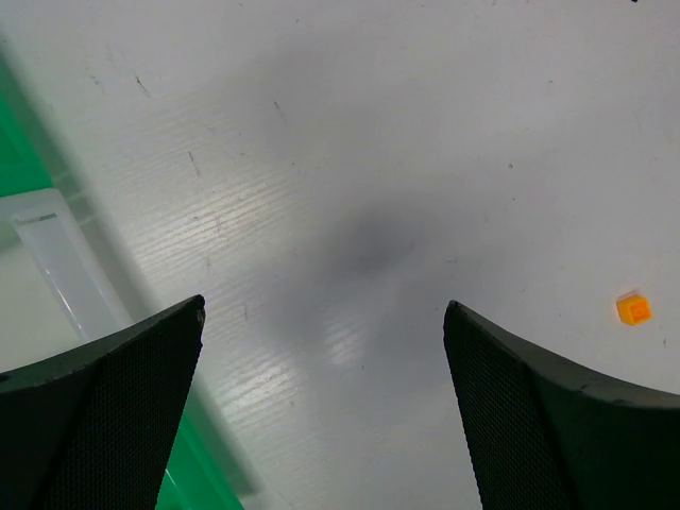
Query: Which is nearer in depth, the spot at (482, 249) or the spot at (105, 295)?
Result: spot at (105, 295)
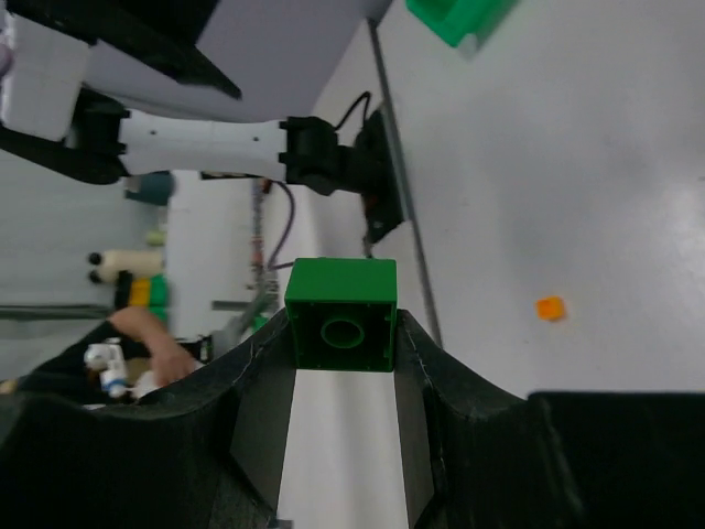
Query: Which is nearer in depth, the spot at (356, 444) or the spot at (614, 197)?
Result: spot at (614, 197)
